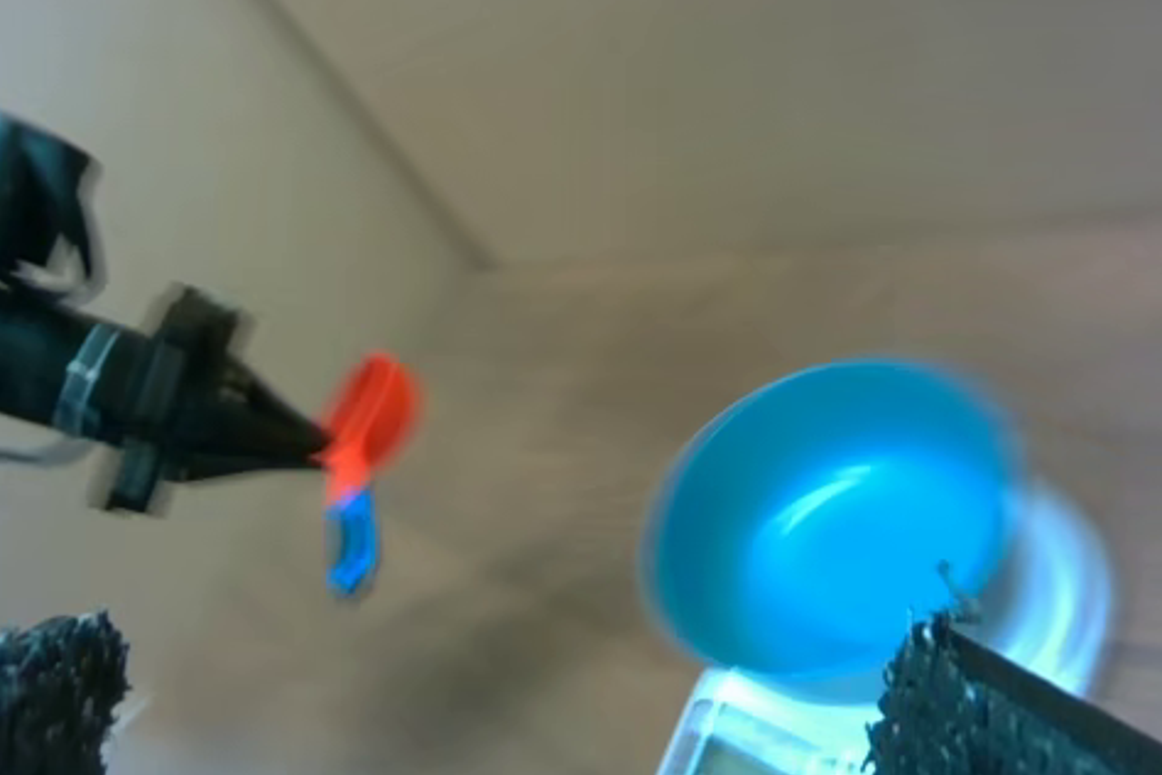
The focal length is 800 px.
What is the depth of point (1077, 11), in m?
0.42
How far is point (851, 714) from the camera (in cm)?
35.7
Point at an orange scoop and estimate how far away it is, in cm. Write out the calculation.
Position in the image: (373, 413)
Endpoints: (329, 414), (396, 450)
Size in pixels = √((396 − 329)² + (450 − 414)²) = 76 px
Real size ≈ 4.1 cm
Depth = focal length × real size / size in pixels = 800 × 4.1 / 76 = 43.2 cm
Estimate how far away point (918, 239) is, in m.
0.58
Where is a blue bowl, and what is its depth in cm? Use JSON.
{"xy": [842, 481], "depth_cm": 42.2}
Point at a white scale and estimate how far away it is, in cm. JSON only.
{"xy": [766, 754], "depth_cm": 37.5}
